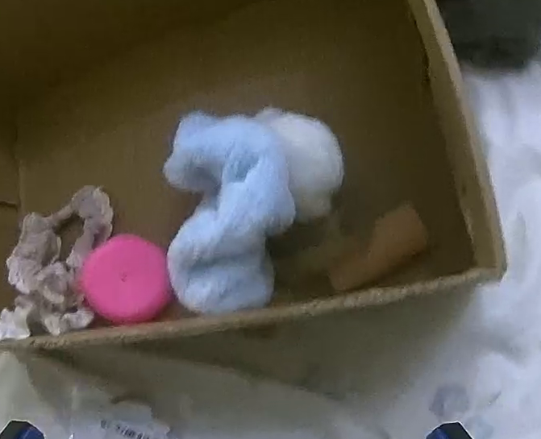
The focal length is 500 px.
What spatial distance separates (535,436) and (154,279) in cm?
19.0

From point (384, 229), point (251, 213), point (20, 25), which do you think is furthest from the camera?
point (20, 25)

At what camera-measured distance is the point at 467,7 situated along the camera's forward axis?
0.730ft

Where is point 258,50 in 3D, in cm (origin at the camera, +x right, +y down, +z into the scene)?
(-0.6, -9.5, 26.5)

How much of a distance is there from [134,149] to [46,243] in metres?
0.08

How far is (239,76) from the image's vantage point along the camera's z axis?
0.875 feet

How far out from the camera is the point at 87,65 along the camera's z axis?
303 mm

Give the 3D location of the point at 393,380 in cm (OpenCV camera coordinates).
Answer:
(5.3, 6.6, 19.7)

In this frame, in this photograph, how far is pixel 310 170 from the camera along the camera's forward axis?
191mm

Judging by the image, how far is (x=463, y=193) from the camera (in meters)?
0.18

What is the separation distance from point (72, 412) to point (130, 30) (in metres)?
0.23

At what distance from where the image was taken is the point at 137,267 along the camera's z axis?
0.24 meters

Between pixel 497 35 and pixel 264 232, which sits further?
pixel 497 35

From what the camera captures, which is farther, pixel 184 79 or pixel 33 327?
pixel 184 79

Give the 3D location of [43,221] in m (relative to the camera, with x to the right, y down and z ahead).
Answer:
(-0.140, -0.002, 0.287)

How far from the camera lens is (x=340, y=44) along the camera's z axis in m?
0.25

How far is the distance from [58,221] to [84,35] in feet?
0.38

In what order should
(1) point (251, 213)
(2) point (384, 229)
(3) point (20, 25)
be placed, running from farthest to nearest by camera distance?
(3) point (20, 25) > (2) point (384, 229) > (1) point (251, 213)

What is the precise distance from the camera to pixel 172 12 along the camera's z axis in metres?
0.27

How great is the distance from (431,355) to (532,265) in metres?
0.06

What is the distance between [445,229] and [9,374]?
0.27 metres

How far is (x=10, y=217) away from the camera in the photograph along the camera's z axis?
0.31m

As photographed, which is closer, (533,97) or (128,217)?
(533,97)
